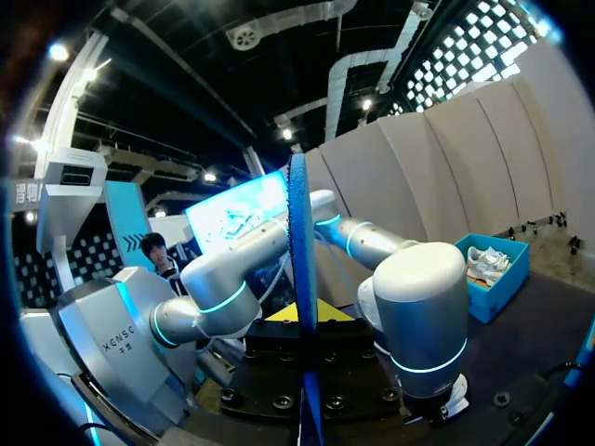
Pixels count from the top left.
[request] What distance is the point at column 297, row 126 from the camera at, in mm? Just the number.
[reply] 5403
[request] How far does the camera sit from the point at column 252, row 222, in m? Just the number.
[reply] 1.806
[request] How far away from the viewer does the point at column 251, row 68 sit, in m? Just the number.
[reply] 2.944
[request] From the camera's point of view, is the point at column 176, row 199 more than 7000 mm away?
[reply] No
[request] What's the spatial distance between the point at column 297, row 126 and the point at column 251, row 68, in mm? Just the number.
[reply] 2616
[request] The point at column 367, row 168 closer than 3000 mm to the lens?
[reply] Yes
